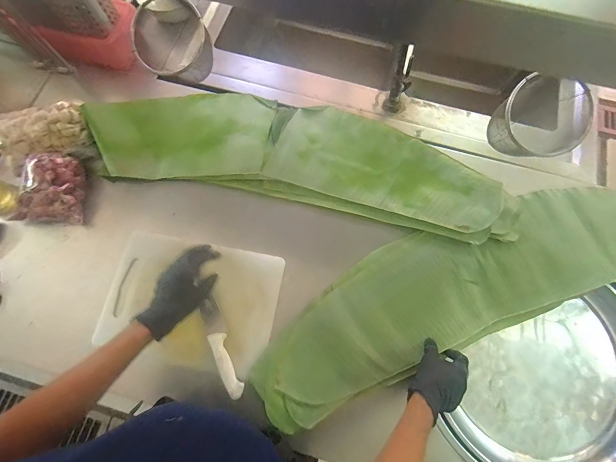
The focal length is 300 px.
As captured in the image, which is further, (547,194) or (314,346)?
(547,194)

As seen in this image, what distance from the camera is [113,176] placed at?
0.660 m

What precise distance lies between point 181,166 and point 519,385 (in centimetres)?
85.7

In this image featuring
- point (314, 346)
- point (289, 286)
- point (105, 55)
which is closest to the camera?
point (314, 346)

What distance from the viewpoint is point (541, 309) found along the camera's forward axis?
63.2 cm

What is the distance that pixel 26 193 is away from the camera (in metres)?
0.612

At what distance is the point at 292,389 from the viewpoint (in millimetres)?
577

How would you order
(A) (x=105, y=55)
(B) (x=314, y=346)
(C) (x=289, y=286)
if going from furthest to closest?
(A) (x=105, y=55), (C) (x=289, y=286), (B) (x=314, y=346)

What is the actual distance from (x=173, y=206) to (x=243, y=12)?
0.621 metres

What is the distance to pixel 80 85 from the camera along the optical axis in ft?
2.631

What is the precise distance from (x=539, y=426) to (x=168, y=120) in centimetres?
102.2

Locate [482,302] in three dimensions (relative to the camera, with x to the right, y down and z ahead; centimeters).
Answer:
(36.5, 15.0, 62.7)

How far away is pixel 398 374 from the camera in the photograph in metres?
0.580

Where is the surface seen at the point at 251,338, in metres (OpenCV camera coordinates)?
(-0.112, 0.212, 0.594)

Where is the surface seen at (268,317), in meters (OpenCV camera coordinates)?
(-0.080, 0.176, 0.607)

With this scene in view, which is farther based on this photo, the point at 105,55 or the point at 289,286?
the point at 105,55

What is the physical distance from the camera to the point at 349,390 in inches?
22.40

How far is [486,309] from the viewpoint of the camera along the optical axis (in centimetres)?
62.7

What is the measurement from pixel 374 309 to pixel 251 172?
39.7 cm

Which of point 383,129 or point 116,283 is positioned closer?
point 116,283

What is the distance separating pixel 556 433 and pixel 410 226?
489 millimetres

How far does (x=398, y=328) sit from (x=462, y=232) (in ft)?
0.796

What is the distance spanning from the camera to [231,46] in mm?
930
